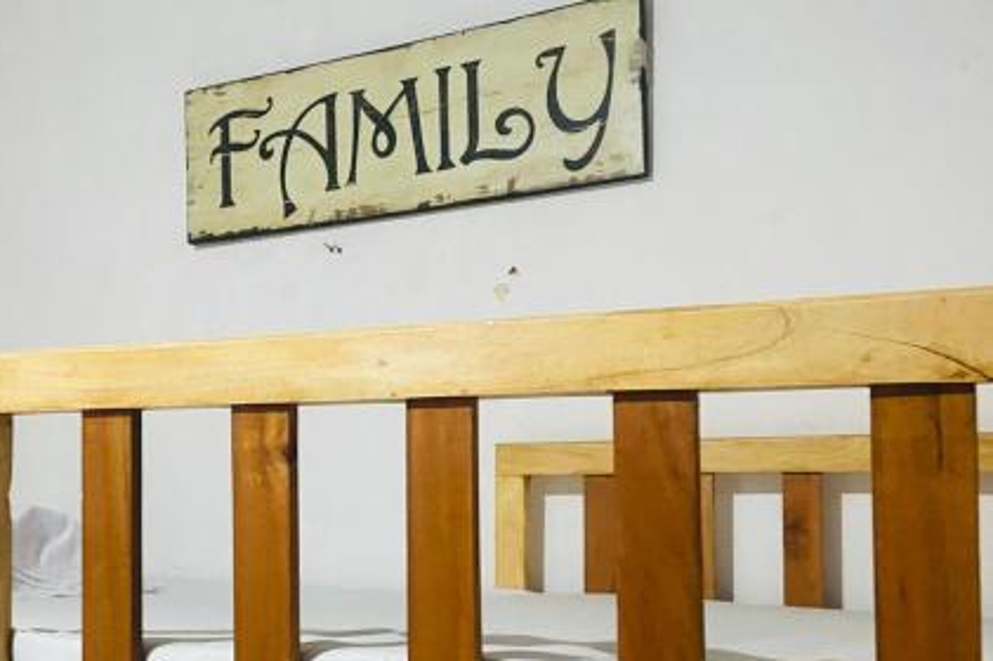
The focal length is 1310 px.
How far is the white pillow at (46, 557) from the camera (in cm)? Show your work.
Endpoints: (47, 508), (48, 594)
True size ≈ 11.8 cm
Apparent size = √((48 - 47)² + (594 - 508)²) = 86 px
Distance from the camera = focal length × true size / apparent size = 1310 × 11.8 / 86 = 179.7 cm
